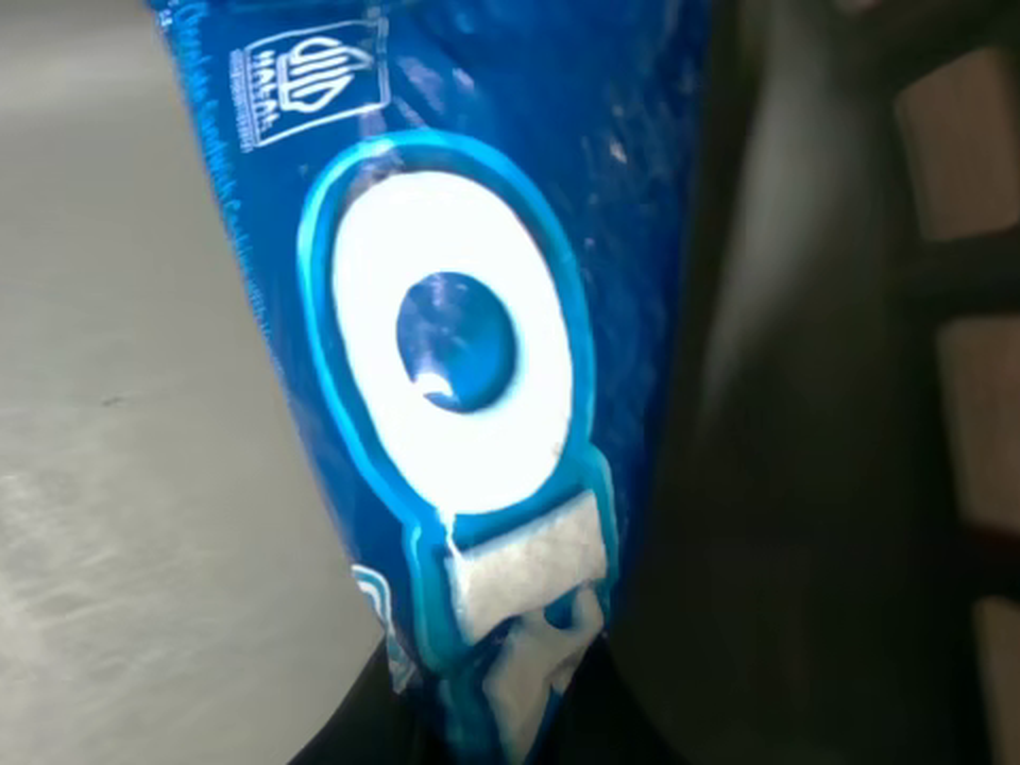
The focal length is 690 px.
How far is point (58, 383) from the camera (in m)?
0.094
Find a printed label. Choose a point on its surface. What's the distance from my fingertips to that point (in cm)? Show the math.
Where the fingertips would meet: pixel (472, 627), depth ≈ 9.5 cm
Printed label: pixel (311, 73), depth ≈ 6.5 cm
Ahead = object depth - fingertip depth = 6.5 - 9.5 = -3.0 cm
Right of the fingertips ≈ -1.5 cm
Down from the fingertips ≈ -6.3 cm
Straight-line distance = √(ahead² + right² + down²) = √((-3.0)² + (-1.5)² + (-6.3)²) = 7.1 cm
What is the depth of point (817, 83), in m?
0.099
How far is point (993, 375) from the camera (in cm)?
8.3
